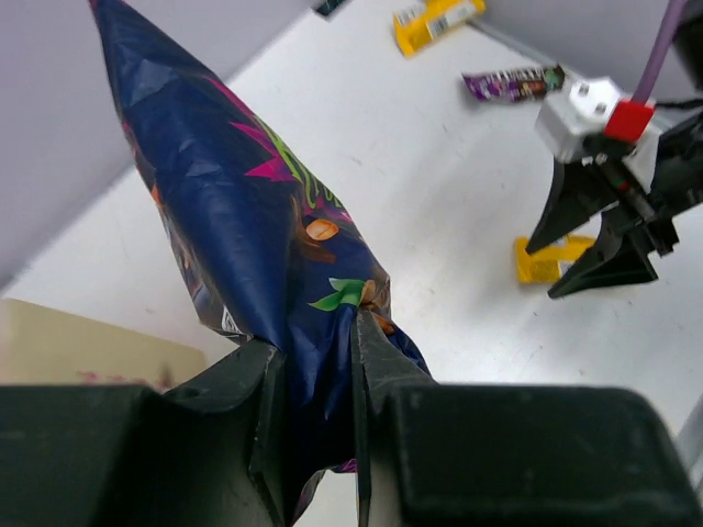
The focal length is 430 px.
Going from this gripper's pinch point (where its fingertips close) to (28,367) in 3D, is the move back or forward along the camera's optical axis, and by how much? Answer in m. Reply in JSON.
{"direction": "forward", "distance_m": 0.106}

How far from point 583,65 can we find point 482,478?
72.6 centimetres

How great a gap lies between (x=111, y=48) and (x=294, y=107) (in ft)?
1.575

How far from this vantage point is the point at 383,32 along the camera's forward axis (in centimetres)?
63.1

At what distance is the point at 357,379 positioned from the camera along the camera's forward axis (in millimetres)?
86

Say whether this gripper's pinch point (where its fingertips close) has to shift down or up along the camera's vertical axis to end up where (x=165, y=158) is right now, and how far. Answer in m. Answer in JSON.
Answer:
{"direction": "up", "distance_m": 0.051}

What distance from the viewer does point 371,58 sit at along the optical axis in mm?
617

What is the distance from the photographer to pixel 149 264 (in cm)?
53.9

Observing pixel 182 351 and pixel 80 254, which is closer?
pixel 182 351

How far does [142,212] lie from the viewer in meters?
0.564

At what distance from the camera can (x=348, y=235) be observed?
0.150m

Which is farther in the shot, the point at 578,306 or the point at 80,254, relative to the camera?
the point at 80,254

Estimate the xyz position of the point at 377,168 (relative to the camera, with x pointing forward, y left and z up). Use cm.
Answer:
(55.9, -4.4, 12.8)

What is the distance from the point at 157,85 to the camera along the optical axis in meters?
0.143

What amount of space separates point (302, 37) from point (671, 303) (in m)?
0.597

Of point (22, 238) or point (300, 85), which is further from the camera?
point (300, 85)

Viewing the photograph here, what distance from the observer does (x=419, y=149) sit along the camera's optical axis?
22.18 inches

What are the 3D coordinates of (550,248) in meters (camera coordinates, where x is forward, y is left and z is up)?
(0.482, -0.233, 0.021)

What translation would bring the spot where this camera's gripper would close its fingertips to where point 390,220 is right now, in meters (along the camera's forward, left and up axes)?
(0.385, -0.064, 0.076)

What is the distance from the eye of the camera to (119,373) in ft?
1.093

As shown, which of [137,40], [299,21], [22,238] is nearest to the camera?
[137,40]

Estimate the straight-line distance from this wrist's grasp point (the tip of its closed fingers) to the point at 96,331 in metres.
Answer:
0.241

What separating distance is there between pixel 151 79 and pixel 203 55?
1.619ft

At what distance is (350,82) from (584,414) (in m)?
0.634

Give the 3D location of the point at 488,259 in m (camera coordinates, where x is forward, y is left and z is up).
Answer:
(0.510, -0.172, 0.010)

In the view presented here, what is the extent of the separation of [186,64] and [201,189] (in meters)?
0.057

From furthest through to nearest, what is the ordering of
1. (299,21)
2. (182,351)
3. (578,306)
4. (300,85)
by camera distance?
(299,21) > (300,85) > (578,306) > (182,351)
